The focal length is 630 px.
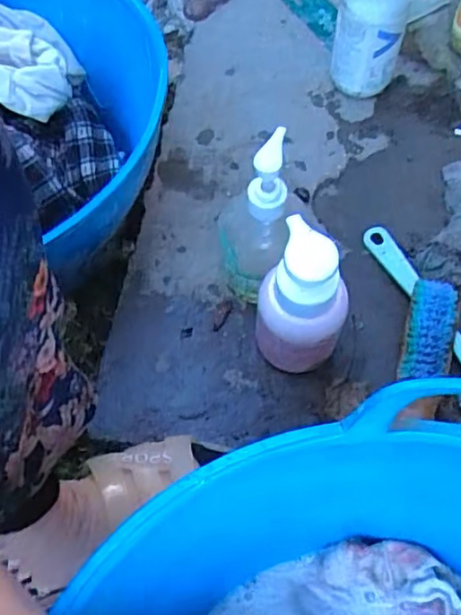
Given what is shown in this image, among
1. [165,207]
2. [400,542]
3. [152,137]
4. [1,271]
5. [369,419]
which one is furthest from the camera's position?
[165,207]

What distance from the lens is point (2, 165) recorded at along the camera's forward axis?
24.1 centimetres

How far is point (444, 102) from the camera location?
66.3cm

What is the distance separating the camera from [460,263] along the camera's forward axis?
0.573 m

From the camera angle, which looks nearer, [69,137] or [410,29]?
[69,137]

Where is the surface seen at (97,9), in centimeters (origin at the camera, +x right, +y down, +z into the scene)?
(-13.2, -29.7, 61.4)

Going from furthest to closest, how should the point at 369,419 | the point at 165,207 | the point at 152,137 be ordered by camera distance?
the point at 165,207 > the point at 152,137 > the point at 369,419

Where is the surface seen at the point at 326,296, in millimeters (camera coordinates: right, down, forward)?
(65, -8, 424)

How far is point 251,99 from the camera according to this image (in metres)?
0.678

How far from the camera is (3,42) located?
0.601 m

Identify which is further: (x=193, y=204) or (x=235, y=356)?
(x=193, y=204)

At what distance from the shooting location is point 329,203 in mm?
613

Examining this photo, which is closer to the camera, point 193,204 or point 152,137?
point 152,137

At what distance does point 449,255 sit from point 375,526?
272 mm

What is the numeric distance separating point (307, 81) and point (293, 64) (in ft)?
0.108

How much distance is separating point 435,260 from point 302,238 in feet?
0.685

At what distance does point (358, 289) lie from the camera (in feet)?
1.879

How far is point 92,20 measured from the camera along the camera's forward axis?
0.629 m

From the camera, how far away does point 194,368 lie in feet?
1.774

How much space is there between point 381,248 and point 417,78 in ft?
0.767

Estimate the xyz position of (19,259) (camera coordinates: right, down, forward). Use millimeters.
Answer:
(-91, -21, 270)

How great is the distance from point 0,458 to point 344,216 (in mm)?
393

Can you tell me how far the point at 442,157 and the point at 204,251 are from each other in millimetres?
265
